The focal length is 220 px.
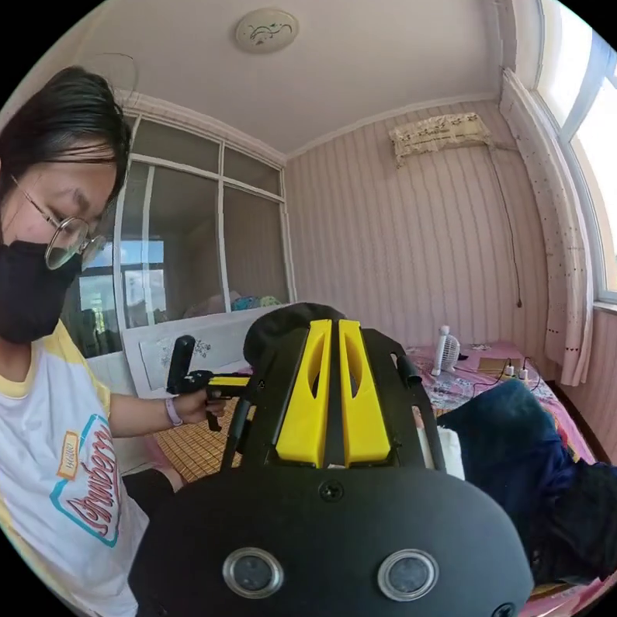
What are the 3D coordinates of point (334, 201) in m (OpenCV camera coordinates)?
(0.247, -1.084, 2.047)

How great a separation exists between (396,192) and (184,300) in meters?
2.022

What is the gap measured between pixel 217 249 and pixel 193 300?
51.5cm

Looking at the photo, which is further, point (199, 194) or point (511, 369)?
point (199, 194)

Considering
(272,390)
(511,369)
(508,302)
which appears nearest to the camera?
(272,390)

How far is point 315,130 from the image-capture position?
1.863 meters

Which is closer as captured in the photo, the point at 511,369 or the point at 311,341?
the point at 311,341

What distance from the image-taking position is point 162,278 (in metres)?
1.521

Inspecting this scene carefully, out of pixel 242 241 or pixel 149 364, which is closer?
pixel 149 364

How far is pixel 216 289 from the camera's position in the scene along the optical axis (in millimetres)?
1891

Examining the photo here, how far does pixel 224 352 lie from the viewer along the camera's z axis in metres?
1.762

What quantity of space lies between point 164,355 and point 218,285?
780 millimetres

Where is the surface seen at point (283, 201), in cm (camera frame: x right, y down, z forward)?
(-31.2, -126.1, 240.9)

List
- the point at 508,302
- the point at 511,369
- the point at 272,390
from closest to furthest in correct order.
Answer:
the point at 272,390, the point at 511,369, the point at 508,302

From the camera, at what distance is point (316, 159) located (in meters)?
2.117

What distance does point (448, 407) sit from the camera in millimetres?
698

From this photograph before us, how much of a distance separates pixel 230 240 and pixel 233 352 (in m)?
1.047

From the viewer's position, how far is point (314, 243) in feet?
7.399

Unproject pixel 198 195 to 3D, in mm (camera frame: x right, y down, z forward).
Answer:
(-1001, -1009, 1685)

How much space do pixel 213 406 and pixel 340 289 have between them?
6.160 feet

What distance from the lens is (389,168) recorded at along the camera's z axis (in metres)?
1.651

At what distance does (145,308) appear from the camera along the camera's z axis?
1.403 meters

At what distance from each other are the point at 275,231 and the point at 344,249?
2.815 ft
